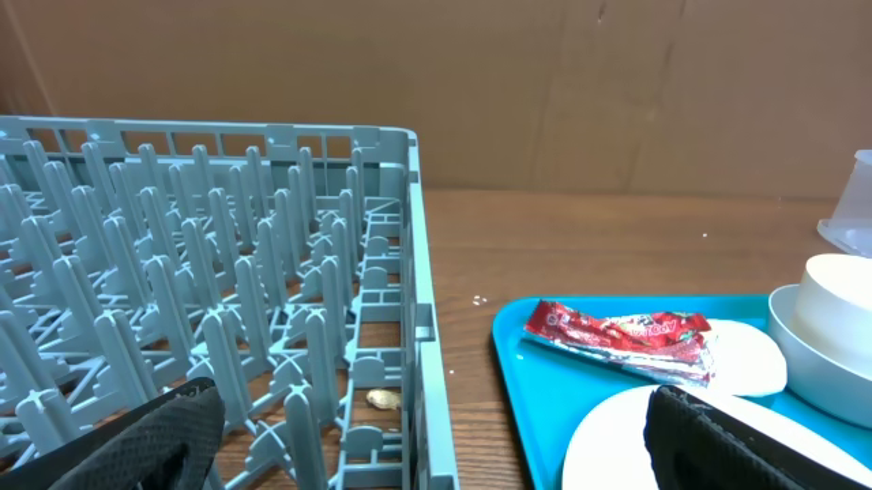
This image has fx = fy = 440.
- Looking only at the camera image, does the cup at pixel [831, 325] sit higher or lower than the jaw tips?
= higher
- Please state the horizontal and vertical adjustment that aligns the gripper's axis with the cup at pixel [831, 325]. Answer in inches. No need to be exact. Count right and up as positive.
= (10, -4)
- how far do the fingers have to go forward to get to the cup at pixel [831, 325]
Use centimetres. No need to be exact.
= 16
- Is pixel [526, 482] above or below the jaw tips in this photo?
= below
